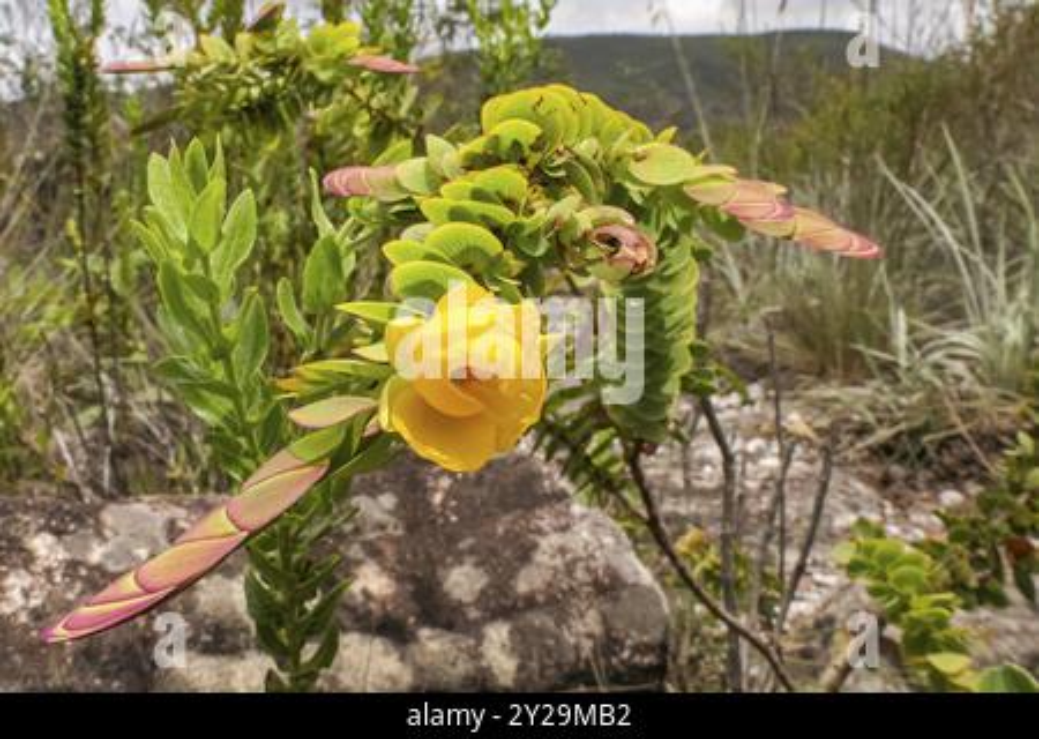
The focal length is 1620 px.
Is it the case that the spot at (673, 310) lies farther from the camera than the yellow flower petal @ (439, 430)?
Yes
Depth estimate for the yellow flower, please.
20.3 inches
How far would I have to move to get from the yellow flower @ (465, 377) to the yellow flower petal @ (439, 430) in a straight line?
0.8 inches
